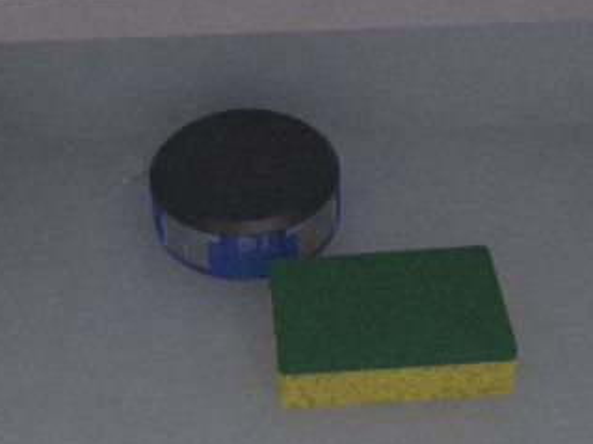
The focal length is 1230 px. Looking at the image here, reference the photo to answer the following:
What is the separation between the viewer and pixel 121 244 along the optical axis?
1.835 feet

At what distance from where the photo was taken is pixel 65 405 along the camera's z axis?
49.3cm

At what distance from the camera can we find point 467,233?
0.561m

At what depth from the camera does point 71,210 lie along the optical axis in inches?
22.69

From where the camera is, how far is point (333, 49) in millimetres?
581

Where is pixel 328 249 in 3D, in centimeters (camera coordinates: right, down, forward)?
(1.4, 1.2, 55.4)

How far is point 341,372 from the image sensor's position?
478 millimetres

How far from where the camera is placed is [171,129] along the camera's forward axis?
0.613 meters

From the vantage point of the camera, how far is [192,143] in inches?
21.87

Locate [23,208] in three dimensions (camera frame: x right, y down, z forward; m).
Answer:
(-0.130, -0.006, 0.578)

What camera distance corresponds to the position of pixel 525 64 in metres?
0.589
